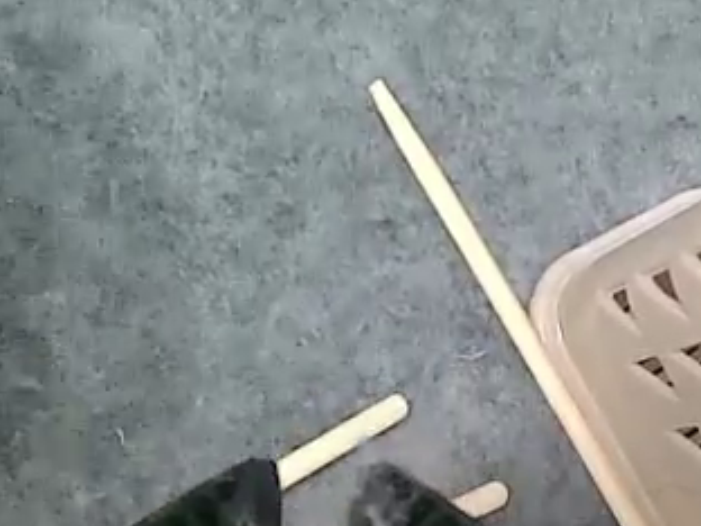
viewer distance to pixel [315, 358]: 21.7 cm
spatial distance pixel [380, 187] to pixel [369, 207]: 0.6 cm
range to pixel [558, 363]: 22.5 cm
depth of pixel [369, 207]: 23.0 cm
sensor-to-pixel [129, 153] distance: 21.8 cm
estimated depth of pixel [30, 212]: 20.9 cm
camera-to-pixel [380, 187] distance: 23.2 cm
